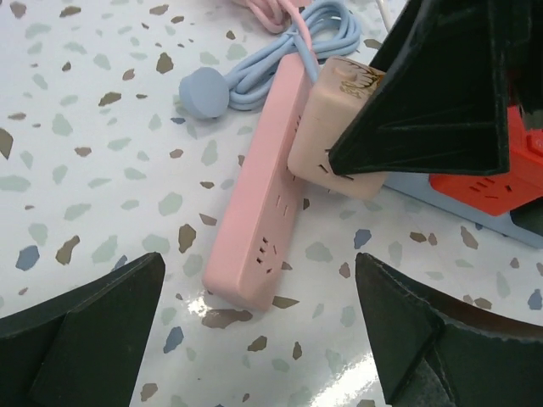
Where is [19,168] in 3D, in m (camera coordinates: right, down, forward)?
(-0.177, -0.026, 0.225)

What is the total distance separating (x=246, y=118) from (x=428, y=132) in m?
0.169

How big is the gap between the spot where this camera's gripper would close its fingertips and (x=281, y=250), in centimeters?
6.8

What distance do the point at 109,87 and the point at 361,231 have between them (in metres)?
0.232

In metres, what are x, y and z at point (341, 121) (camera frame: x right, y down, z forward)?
(0.032, -0.042, 0.165)

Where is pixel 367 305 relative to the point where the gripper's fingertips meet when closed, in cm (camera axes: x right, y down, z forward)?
(4.4, 1.5, -1.8)

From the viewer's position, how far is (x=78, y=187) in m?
0.227

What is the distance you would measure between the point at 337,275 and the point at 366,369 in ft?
0.205

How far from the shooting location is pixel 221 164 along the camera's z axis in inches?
10.06

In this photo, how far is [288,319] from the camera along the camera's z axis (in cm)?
21.6

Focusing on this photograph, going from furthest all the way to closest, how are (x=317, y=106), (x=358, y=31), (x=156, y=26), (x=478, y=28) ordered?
(x=358, y=31) → (x=156, y=26) → (x=317, y=106) → (x=478, y=28)

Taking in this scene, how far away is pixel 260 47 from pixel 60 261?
0.251 m

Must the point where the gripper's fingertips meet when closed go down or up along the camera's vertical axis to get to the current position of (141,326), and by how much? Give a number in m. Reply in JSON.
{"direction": "down", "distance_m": 0.020}

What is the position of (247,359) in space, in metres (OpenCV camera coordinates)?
(-0.018, 0.093, 0.201)

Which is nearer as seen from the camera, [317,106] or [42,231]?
[317,106]

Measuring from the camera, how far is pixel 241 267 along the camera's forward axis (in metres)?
0.178

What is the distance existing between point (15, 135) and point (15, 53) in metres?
0.081

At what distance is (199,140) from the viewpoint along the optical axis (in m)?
0.261

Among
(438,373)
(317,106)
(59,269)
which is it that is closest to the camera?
(438,373)

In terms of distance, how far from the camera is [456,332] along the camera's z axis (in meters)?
0.069

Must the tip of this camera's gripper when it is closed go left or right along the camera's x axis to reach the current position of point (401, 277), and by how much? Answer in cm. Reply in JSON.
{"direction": "right", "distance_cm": 5.0}

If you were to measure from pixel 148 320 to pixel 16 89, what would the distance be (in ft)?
0.767

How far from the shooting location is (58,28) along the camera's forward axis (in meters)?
0.283

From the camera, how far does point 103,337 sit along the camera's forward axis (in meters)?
0.095

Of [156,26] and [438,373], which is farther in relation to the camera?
[156,26]

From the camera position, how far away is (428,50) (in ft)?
0.388

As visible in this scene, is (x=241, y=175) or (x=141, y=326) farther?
(x=241, y=175)
